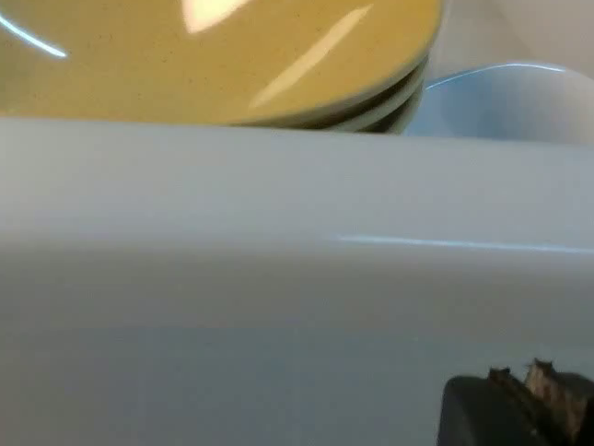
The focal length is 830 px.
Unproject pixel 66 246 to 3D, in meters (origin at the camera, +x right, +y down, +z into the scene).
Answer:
(-0.039, 0.004, 0.138)

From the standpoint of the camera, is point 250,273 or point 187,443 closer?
point 250,273

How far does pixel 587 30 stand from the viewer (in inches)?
17.03

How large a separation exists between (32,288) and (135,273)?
0.019 m

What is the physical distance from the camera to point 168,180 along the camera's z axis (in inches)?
5.72

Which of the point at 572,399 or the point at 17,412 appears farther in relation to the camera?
the point at 17,412

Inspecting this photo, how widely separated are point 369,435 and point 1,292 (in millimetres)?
94

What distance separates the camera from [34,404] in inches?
7.04

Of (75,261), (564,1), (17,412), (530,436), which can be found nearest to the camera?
(530,436)

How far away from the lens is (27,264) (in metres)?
0.139

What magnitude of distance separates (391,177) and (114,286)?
53mm

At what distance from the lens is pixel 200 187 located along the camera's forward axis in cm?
14.6

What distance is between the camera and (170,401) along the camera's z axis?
0.180 meters

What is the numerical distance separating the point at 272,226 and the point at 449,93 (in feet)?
0.798

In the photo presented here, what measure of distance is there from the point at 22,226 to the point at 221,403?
0.066 m

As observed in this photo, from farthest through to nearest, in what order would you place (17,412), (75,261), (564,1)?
(564,1)
(17,412)
(75,261)

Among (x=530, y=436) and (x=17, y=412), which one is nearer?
(x=530, y=436)

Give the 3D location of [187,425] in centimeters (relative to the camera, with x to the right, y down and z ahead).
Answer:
(-2.5, 4.6, 18.9)

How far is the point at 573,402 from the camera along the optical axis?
0.109 metres

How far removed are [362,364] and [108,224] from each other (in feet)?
0.204

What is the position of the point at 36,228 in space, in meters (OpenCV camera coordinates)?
(-0.044, 0.001, 0.137)

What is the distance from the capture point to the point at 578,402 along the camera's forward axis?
109 mm

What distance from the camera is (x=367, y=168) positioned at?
0.500ft
